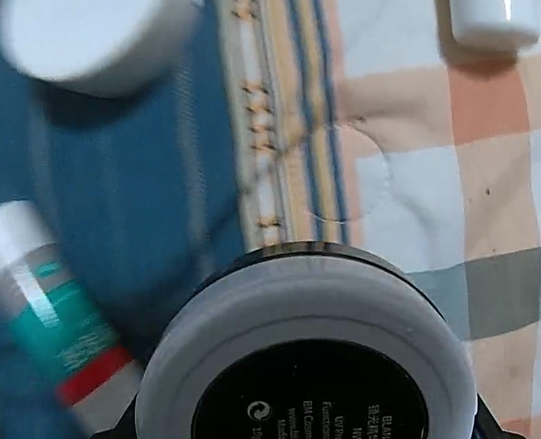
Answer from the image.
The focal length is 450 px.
- At what distance from the camera does the point at (82, 317) appear?
[A] 23.2 centimeters
[B] 14.4 centimeters
- B
- At what distance from the camera does the point at (56, 201) appear?
[A] 33.8 centimeters
[B] 16.4 centimeters
[C] 69.7 centimeters
- B
- At what distance from the camera does the point at (438, 213) appear?
[A] 5.1 centimeters
[B] 8.6 centimeters
[C] 14.4 centimeters
[D] 24.2 centimeters
- C
- At what distance from the camera does the point at (73, 230) appear?
[A] 35.9 centimeters
[B] 16.4 centimeters
- B
- At what distance from the camera does the point at (151, 104) appear?
[A] 58.4 centimeters
[B] 8.1 centimeters
[C] 30.2 centimeters
[D] 15.7 centimeters
- D
